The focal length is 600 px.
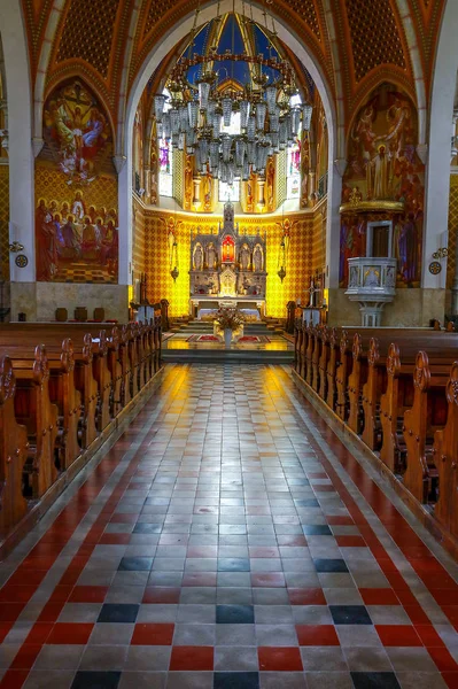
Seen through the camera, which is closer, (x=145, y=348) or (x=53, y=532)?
(x=53, y=532)

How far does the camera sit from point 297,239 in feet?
84.2

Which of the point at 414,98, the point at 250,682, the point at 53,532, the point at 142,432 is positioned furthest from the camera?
the point at 414,98

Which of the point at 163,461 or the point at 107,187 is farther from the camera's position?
the point at 107,187

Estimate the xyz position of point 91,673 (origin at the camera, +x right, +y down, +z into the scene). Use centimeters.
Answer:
(-62, 147, 269)

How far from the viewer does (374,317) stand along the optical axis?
1862 cm

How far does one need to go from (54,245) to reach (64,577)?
1611 centimetres

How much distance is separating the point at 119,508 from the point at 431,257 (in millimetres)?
15322

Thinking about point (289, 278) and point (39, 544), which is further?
point (289, 278)

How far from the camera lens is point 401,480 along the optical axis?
5195 millimetres

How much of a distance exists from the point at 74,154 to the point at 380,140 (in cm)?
957

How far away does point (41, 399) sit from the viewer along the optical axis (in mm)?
4656

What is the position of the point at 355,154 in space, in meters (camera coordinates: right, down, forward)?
(4.06, -6.11, 19.34)

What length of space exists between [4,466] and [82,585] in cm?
90

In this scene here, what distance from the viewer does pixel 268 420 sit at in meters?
8.21

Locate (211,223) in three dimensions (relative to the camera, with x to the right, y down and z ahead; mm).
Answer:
(-767, -5395, 26812)

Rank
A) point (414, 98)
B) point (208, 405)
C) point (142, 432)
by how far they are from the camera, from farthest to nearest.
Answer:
point (414, 98) > point (208, 405) > point (142, 432)

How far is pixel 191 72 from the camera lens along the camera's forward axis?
26.7 m

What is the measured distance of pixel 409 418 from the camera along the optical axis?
16.3 ft

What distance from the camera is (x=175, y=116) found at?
14133mm

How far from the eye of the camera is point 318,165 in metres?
24.1

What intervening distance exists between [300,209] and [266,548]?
2262 cm

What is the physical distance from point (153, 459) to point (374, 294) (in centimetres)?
1311
